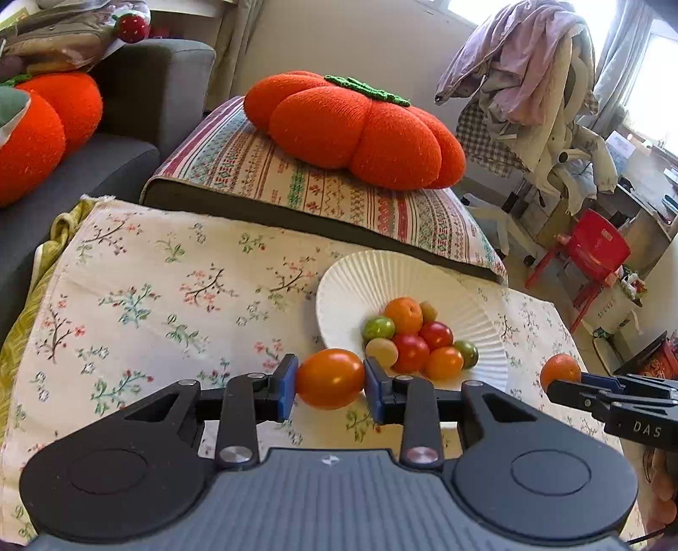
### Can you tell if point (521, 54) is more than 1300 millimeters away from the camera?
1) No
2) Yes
1

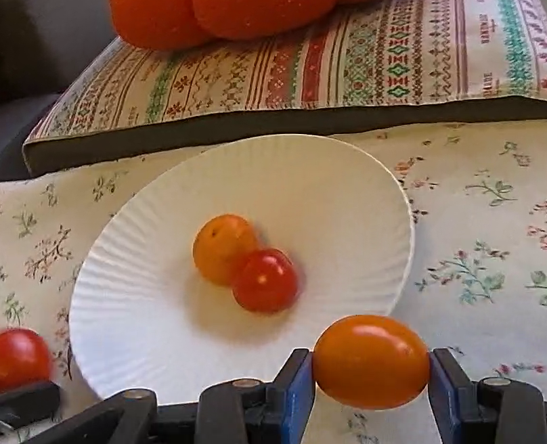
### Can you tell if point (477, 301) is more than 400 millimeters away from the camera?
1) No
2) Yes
1

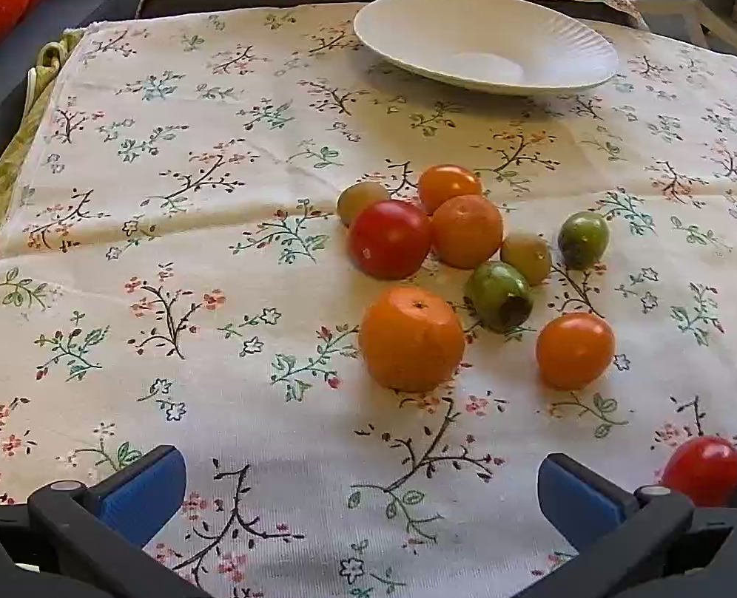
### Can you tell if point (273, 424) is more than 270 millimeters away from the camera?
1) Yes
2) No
2

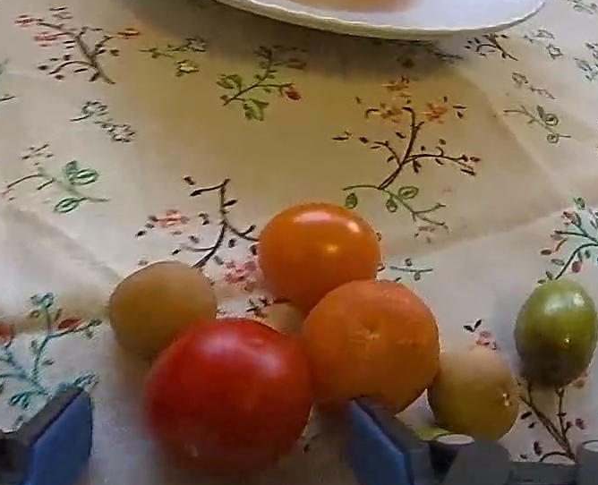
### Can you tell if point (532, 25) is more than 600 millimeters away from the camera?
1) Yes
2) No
2

